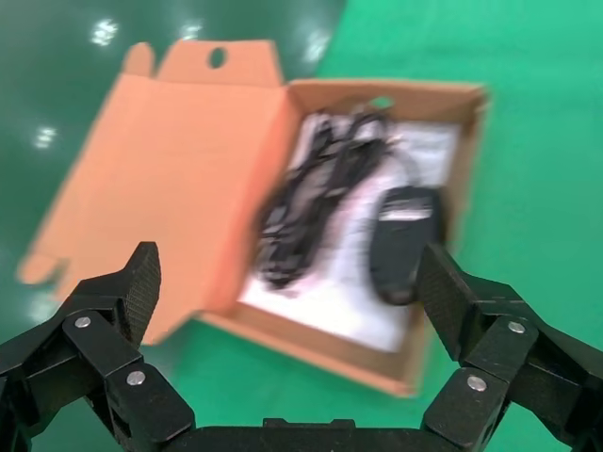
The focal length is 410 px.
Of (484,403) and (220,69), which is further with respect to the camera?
(220,69)

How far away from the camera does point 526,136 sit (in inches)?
13.49

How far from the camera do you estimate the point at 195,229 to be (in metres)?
0.380

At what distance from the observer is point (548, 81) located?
0.351 meters

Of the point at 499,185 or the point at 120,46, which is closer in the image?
the point at 499,185

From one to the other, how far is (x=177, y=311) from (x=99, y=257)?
123mm

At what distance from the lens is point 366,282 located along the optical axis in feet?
1.134

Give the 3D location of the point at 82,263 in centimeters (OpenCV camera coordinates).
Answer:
(-23.6, 4.0, 42.1)

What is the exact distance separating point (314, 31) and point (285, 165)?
166mm

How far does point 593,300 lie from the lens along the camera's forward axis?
291mm

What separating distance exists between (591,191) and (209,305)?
1.018 feet

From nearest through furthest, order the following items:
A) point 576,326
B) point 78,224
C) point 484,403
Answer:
point 484,403
point 576,326
point 78,224

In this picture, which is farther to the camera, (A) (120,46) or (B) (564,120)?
(A) (120,46)

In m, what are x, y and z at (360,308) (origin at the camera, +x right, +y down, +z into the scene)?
(0.047, 0.067, 0.340)

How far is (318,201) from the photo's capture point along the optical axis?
37.2 cm

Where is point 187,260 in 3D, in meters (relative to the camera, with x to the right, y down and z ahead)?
(-0.106, 0.032, 0.372)

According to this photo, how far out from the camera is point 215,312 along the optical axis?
36.6 cm

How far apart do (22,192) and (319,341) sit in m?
0.497

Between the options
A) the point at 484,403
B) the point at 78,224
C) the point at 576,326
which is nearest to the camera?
the point at 484,403

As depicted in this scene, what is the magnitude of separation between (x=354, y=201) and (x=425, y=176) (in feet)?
0.206

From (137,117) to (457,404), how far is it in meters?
0.475

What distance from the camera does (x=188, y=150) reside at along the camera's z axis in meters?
0.417

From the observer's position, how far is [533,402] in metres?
0.108
